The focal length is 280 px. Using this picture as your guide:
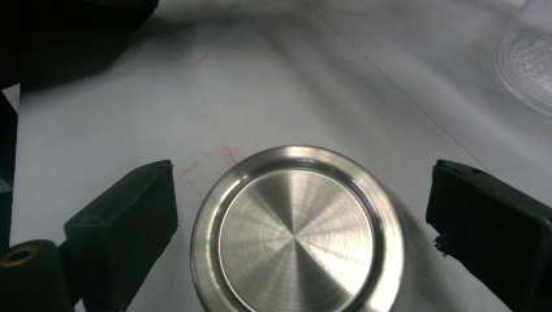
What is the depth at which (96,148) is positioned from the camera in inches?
5.91

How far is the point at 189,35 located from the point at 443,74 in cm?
15.8

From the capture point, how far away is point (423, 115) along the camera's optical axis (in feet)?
0.444

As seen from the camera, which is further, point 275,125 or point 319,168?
point 275,125

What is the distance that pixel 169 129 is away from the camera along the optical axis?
15.1cm

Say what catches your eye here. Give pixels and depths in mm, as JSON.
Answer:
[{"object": "lid", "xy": [296, 234], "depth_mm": 96}, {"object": "dark sleeve", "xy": [70, 31], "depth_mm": 164}]

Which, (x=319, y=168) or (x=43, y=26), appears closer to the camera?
(x=319, y=168)

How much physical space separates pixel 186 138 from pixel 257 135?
0.037 metres

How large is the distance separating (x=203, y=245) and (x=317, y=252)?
1.52 inches

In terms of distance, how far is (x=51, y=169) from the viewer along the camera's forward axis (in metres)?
0.147

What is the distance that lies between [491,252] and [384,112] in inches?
3.35

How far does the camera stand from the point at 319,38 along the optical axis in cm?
17.4

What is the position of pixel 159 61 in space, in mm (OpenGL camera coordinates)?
(-75, 61, -182)

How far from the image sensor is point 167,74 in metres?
0.174

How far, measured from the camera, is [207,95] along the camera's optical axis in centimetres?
16.0

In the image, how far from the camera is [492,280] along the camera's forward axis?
0.066 meters

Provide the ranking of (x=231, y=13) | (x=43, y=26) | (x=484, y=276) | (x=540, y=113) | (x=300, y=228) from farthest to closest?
(x=231, y=13)
(x=43, y=26)
(x=540, y=113)
(x=300, y=228)
(x=484, y=276)

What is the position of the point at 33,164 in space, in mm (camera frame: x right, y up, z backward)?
(-130, -5, -150)
